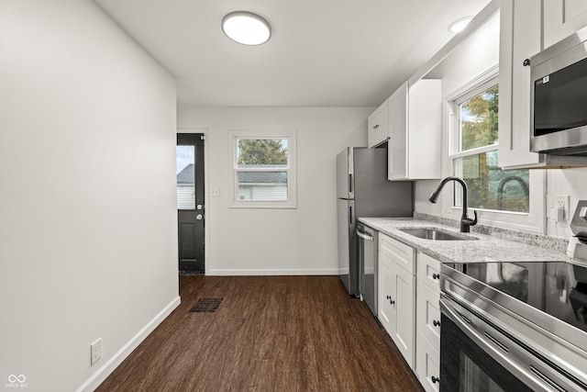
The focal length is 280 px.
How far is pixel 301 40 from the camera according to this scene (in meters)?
2.25

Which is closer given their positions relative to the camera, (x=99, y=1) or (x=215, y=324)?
(x=99, y=1)

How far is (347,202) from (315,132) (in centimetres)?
131

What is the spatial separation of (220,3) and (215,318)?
2627 mm

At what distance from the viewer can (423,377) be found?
166cm

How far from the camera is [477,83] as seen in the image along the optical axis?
2.12m

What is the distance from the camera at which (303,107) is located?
4070 mm

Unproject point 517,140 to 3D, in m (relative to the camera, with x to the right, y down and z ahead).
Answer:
(1.05, -0.26, 1.30)

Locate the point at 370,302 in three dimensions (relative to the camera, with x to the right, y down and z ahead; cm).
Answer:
(76, 106, 276)

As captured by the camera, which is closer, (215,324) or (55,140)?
(55,140)

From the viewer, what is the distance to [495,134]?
2078 mm

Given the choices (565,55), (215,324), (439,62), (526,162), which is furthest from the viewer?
(215,324)

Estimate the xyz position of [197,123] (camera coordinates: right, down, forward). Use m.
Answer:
(-1.40, -1.06, 4.06)

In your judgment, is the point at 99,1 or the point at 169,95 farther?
the point at 169,95

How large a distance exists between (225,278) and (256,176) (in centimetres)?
153

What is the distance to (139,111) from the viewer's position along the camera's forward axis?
228cm

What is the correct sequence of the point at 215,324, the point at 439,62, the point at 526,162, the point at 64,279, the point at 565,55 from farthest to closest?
the point at 215,324 → the point at 439,62 → the point at 64,279 → the point at 526,162 → the point at 565,55

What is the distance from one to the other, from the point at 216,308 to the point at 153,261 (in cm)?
87

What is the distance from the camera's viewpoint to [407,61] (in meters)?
2.64

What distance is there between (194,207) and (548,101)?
154 inches

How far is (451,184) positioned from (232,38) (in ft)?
7.39

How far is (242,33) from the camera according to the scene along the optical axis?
2078 millimetres

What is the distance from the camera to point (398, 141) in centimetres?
276
